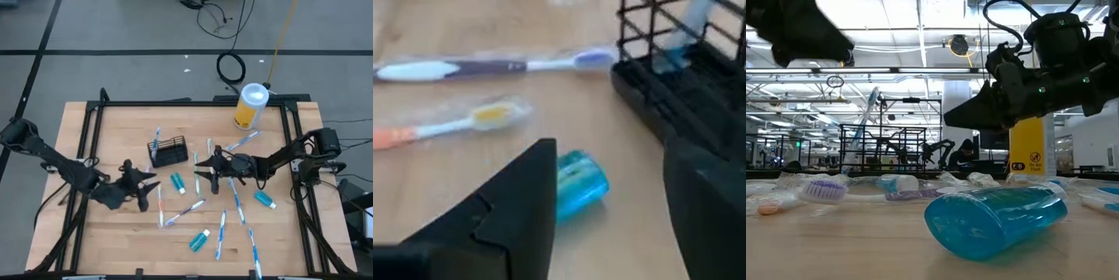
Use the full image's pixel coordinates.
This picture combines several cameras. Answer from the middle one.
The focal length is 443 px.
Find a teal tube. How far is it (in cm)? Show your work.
Position in the image: (579, 179)
Opposite edges: (582, 210), (583, 151)
Size in the image = √((583 - 582)² + (210 - 151)²) = 59 px
Actual size ≈ 2.9 cm
Distance = focal length · actual size / size in the image = 443 · 2.9 / 59 = 21.8 cm
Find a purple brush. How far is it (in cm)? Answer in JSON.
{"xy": [490, 66], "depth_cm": 33.2}
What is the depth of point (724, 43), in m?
0.35
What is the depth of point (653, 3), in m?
0.23
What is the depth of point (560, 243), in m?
0.21
